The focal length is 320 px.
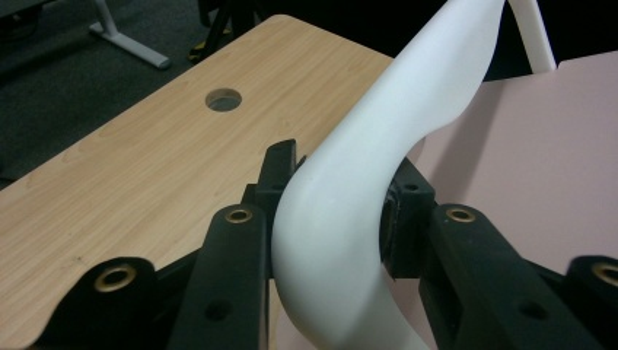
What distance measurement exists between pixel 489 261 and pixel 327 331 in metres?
0.043

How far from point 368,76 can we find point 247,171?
10.17 inches

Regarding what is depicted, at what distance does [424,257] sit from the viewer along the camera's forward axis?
0.275ft

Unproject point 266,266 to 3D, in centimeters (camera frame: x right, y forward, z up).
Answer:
(-1.0, 7.0, -2.0)

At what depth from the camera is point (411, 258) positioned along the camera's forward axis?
0.290 feet

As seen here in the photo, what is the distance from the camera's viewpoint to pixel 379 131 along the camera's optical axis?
0.091 meters

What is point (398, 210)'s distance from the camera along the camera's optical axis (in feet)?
0.278

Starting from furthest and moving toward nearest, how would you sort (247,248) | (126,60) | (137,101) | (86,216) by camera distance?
(126,60), (137,101), (86,216), (247,248)

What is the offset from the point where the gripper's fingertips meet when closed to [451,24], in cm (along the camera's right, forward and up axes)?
(4.7, 0.7, 5.1)

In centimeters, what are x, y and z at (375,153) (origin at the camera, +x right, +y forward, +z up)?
(1.8, 8.8, 0.6)

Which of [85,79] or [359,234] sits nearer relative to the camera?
[359,234]

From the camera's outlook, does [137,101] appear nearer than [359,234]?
No

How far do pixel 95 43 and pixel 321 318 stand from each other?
6.436 feet

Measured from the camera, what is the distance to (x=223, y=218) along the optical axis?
0.256 feet

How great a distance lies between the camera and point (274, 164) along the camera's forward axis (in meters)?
0.104

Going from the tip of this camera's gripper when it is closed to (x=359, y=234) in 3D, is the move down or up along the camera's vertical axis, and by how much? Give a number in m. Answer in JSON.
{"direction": "down", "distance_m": 0.020}

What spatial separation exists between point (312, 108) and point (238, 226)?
385 mm

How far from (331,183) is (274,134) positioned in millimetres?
334

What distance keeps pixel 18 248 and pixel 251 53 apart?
0.386m

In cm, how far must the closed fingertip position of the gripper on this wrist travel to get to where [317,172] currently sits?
2.5

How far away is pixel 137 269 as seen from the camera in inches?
2.53

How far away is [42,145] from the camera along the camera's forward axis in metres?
1.185

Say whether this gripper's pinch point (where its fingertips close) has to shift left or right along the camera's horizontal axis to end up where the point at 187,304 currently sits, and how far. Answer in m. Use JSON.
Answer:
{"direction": "left", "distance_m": 0.025}

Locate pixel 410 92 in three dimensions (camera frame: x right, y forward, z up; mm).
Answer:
(31, 98, 26)

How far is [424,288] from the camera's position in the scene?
0.082 m

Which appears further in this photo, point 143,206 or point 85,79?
point 85,79

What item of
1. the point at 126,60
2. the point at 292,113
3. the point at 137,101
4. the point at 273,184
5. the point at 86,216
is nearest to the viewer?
the point at 273,184
